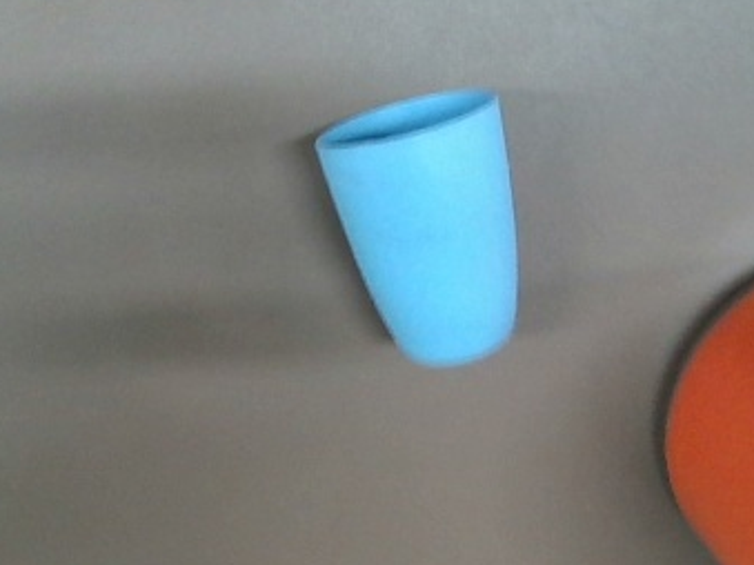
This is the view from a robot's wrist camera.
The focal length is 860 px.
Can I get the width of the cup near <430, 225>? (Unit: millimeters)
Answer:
about 70 mm
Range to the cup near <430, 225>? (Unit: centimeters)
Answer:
about 34.2 cm
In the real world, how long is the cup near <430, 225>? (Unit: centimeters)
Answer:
about 11.9 cm
